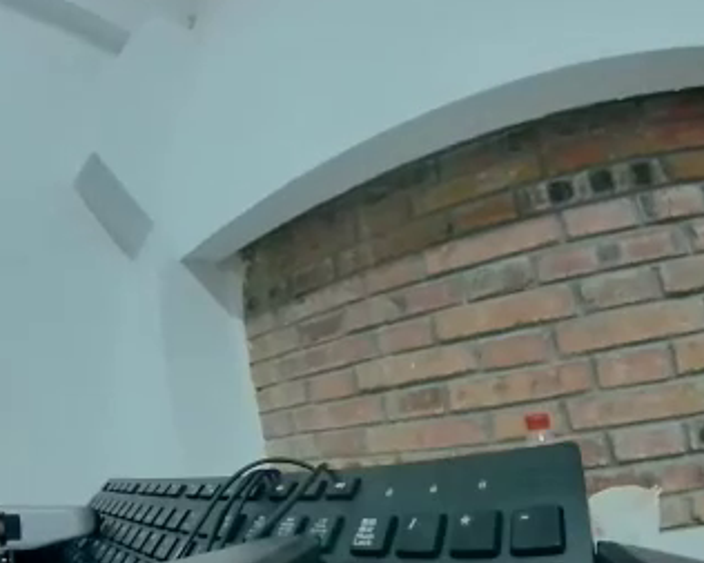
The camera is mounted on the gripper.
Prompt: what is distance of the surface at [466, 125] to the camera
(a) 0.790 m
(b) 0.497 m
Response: (b)

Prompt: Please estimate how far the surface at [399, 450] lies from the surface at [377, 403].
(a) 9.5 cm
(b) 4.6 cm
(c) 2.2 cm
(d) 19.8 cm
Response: (a)

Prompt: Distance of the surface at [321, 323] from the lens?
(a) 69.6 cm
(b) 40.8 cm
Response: (a)

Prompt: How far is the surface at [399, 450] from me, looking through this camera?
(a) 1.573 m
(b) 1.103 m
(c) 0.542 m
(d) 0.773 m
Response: (c)

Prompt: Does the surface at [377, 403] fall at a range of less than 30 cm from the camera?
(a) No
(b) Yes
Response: (a)

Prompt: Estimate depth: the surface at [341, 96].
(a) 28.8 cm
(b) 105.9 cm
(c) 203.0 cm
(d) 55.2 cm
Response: (d)

